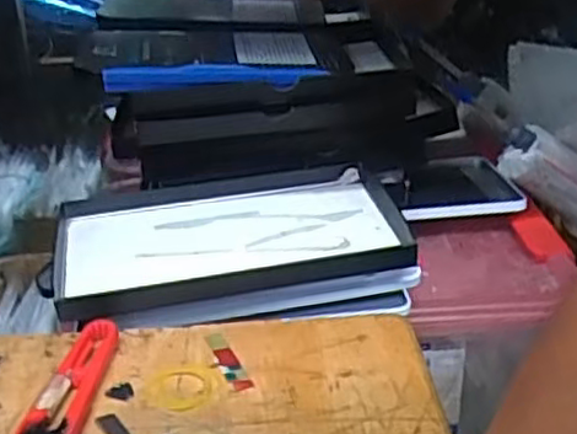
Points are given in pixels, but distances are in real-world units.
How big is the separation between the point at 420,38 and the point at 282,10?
10.7cm

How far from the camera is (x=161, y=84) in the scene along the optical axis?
18.74 inches

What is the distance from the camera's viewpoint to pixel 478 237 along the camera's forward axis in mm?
547

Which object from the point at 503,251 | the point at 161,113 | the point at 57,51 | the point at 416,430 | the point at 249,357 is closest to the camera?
the point at 416,430

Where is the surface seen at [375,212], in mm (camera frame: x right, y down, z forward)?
(51, -3, 478)

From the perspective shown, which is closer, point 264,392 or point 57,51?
point 264,392

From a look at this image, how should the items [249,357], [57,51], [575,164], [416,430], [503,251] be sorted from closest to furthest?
[416,430]
[249,357]
[503,251]
[575,164]
[57,51]

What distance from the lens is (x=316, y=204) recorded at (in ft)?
1.61

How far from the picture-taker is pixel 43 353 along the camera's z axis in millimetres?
388

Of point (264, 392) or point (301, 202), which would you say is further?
point (301, 202)

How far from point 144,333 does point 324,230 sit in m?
0.12

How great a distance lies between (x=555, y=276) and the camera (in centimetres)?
49.9

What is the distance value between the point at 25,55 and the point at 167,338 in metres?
0.49

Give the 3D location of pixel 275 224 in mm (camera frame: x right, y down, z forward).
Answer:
(-8, 4, 473)

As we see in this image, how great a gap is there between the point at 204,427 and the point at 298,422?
40 mm

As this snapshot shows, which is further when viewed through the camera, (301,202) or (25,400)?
(301,202)

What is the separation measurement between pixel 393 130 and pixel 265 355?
0.20 metres

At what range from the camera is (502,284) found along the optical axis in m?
0.49

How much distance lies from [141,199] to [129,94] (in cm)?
6.4

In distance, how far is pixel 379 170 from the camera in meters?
0.53

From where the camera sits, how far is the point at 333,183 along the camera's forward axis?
0.51m

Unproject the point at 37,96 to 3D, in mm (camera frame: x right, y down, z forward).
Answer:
(-259, -124, 813)

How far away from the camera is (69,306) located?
0.40 m
